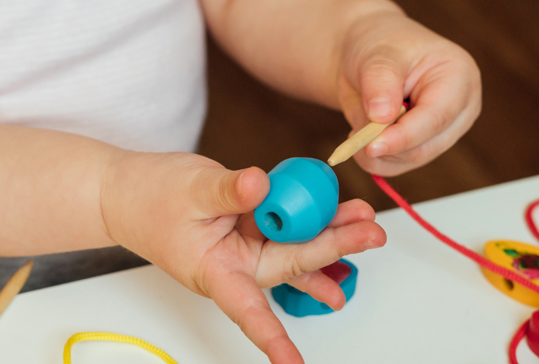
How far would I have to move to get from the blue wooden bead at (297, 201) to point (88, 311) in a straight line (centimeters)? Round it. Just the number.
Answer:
9
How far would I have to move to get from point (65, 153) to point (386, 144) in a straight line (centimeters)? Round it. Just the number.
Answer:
11
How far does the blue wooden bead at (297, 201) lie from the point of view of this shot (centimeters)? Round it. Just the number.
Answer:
22
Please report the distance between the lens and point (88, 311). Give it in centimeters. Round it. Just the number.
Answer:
25
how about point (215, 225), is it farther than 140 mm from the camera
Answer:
yep
